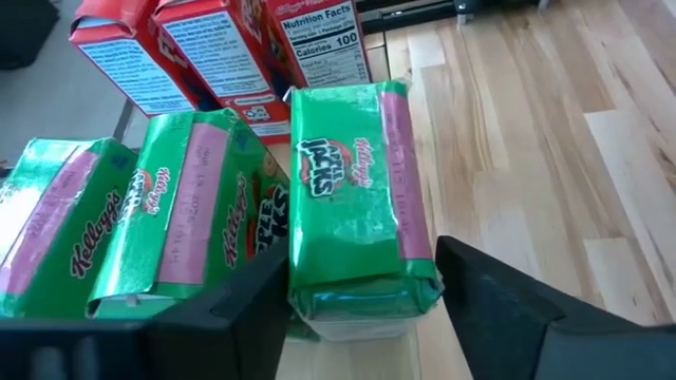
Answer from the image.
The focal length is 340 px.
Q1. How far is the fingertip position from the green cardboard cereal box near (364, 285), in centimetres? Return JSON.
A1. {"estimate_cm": 2.7}

